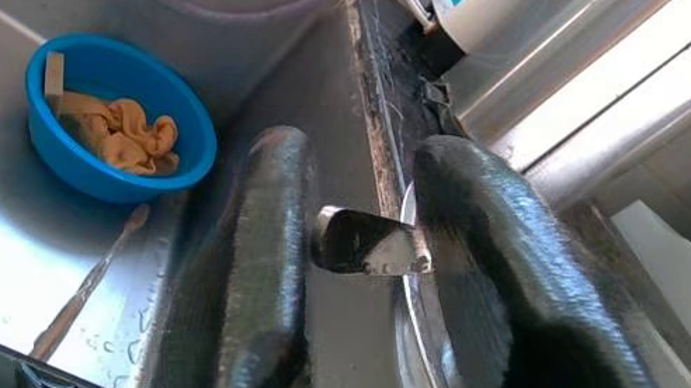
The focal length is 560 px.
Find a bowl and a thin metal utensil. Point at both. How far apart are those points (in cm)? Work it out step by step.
Bowl: pixel (104, 68), depth ≈ 49.5 cm
Thin metal utensil: pixel (48, 339), depth ≈ 34.8 cm
Gap in the image plane ≈ 18.3 cm
Depth gap = 49.5 − 34.8 = 14.7 cm
Straight-line distance = √(gap in the image plane² + depth gap²) = √(18.3² + 14.7²) = 23.5 cm
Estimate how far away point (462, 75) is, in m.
0.384
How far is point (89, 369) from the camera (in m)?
0.350
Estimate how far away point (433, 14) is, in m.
0.475
